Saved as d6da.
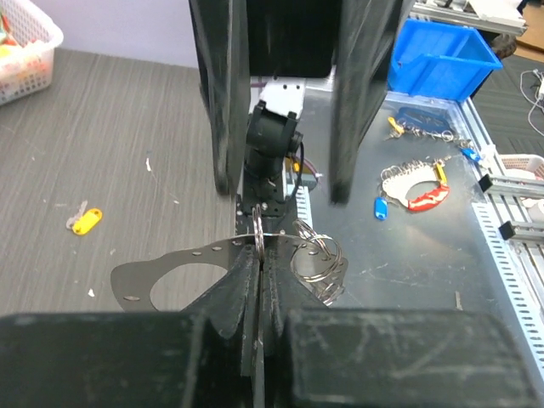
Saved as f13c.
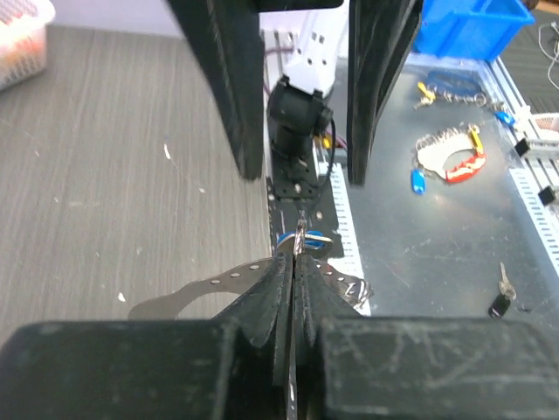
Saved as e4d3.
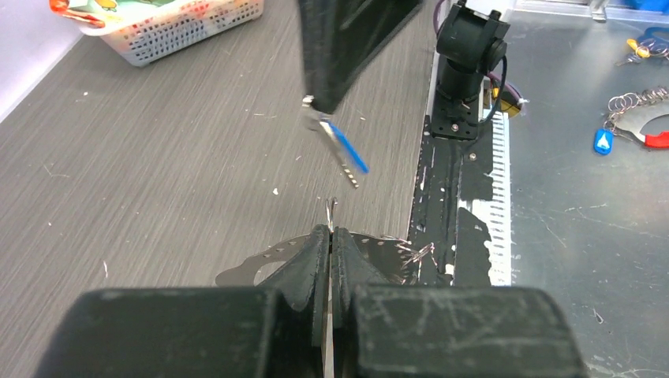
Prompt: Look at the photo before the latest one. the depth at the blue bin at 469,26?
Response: 776mm

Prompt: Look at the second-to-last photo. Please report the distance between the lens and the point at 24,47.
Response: 572mm

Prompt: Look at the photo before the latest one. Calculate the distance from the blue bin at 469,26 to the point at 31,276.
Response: 898mm

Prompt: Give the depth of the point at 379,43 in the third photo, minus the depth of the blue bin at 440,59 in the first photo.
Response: -655mm

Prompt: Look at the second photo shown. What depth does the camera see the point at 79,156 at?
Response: 567mm

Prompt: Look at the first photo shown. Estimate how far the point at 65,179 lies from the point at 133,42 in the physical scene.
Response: 357mm

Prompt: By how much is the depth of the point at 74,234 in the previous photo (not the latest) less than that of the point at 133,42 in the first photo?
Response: 258mm

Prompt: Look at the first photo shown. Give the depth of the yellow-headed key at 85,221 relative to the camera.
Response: 534mm

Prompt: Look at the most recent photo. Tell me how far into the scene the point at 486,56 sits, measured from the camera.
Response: 447mm

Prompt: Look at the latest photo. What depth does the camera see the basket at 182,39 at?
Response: 631mm

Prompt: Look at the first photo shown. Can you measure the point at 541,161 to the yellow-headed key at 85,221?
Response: 1829mm

